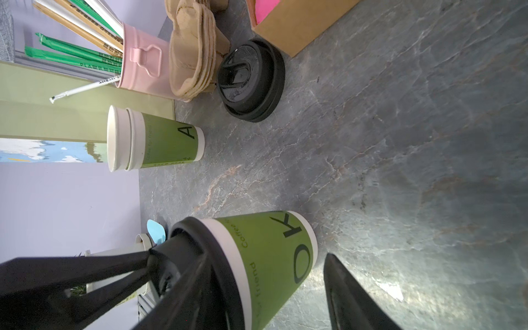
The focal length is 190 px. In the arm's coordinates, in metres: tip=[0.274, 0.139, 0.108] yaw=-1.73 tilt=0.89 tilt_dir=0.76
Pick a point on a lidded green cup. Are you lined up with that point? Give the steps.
Lidded green cup: pixel (271, 257)
Spot straight below the gripper: (342, 221)
Error right in the picture ≈ -0.018 m
Error up in the picture ≈ -0.011 m
Picture right, in the arm's axes = (cos(yaw), sin(yaw)) = (cos(-1.73), sin(-1.73)) = (-0.159, -0.987)
Picture up, in the arm's axes = (-sin(yaw), cos(yaw)) = (0.987, -0.159)
Move = error right · picture right + error up · picture up = -0.018 · (-0.159, -0.987) + (-0.011) · (0.987, -0.159) = (-0.008, 0.020) m
New position = tip + move = (0.274, 0.139) + (-0.008, 0.020) = (0.266, 0.159) m
Length of the move = √((-0.008)² + 0.020²) = 0.022 m
Lined up (within 0.02 m)? 0.022 ≥ 0.02, so no
